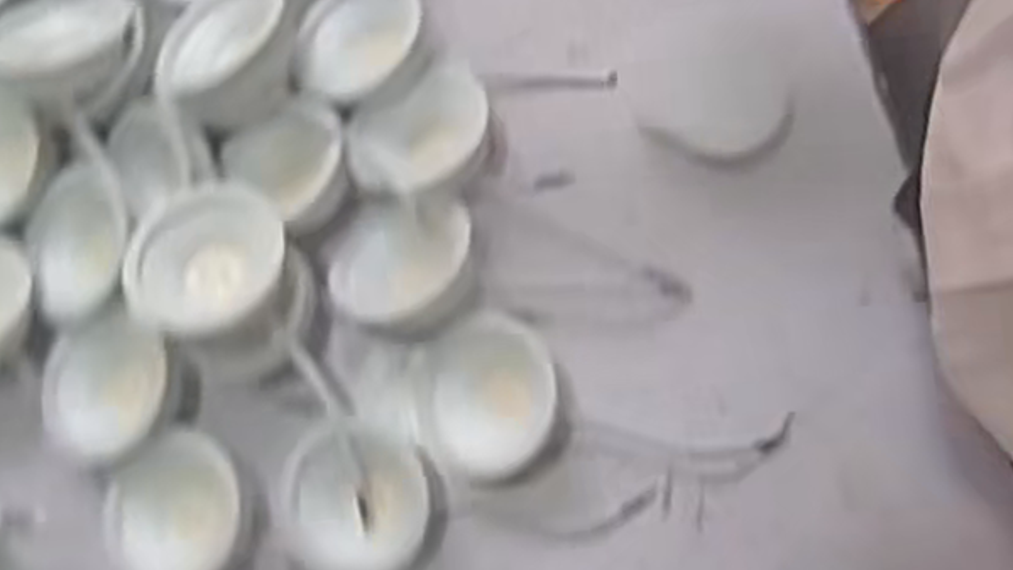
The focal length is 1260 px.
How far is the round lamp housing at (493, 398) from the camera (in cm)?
59.2
